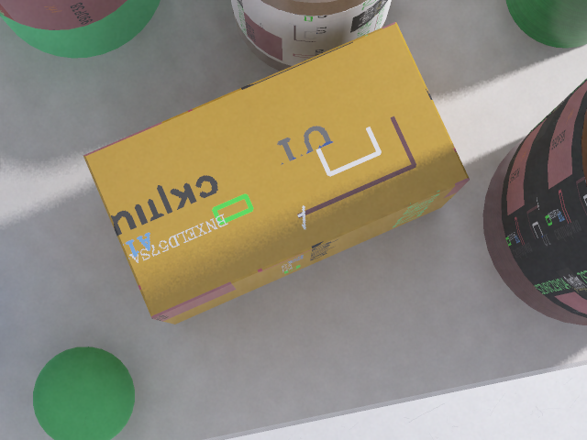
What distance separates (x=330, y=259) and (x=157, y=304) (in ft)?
0.329

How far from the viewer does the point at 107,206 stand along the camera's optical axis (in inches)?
14.74

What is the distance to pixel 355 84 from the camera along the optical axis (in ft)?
1.247

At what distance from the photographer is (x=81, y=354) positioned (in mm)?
411

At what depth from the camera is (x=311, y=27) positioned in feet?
1.269

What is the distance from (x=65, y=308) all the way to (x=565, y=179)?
8.86 inches

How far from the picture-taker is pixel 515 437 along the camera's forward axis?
1.227 meters

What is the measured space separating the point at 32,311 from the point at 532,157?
0.217 m

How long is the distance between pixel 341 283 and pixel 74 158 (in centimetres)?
12.6

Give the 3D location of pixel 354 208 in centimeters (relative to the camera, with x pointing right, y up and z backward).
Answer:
(2.2, 0.4, -37.4)

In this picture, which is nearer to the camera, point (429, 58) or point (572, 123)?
point (572, 123)

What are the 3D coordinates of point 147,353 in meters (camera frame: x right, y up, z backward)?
(-0.061, -0.056, -0.442)

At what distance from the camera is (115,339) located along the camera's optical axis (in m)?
0.443

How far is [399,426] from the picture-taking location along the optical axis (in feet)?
4.032

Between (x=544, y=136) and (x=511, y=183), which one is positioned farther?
(x=511, y=183)

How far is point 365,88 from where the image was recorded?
0.380 meters

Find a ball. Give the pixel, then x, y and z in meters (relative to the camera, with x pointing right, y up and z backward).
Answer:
(83, 395), at (-0.079, -0.066, -0.401)

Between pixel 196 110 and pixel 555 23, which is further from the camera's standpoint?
pixel 555 23
